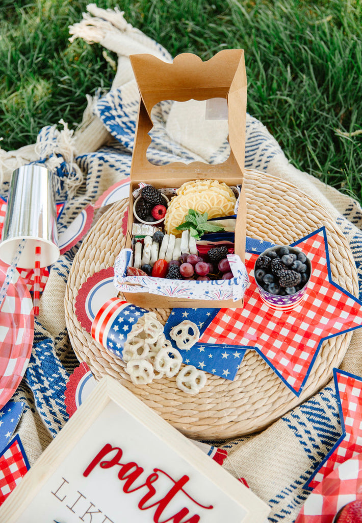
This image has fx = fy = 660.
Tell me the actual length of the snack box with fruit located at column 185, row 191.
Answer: 30.4cm.
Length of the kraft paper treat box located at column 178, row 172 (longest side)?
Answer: 30.8cm.
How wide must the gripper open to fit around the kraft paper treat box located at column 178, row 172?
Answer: 13.1cm.
